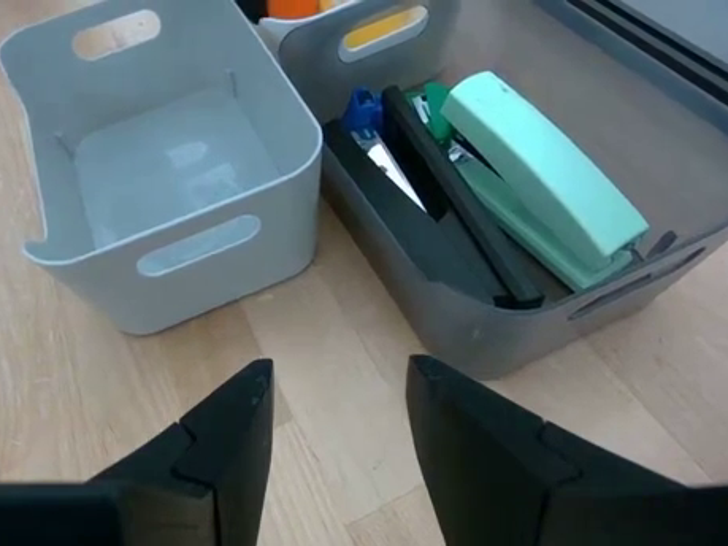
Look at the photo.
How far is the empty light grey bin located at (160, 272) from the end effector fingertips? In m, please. roughly 0.142 metres
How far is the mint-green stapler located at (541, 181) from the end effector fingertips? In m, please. roughly 0.181 metres
